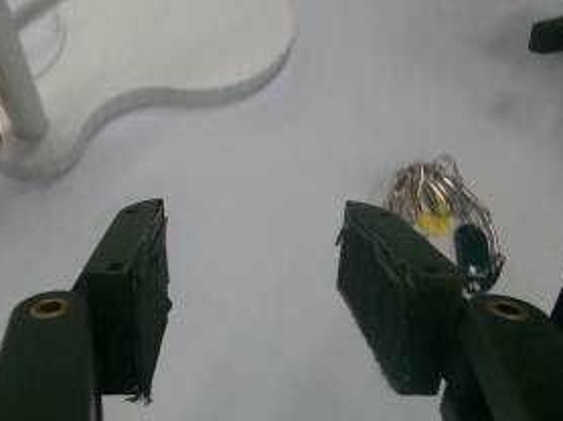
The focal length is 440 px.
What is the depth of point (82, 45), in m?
0.280
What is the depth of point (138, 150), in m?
0.270
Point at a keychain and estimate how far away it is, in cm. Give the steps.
Location: (430, 197)
Edges: (407, 169), (501, 267)
Size in the image = sqrt((501 - 407)^2 + (267 - 169)^2) = 136 px
True size ≈ 8.5 cm
Depth = focal length * true size / size in the image = 440 * 8.5 / 136 = 27.5 cm
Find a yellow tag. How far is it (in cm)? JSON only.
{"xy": [434, 223], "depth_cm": 28.1}
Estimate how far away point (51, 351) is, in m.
0.065
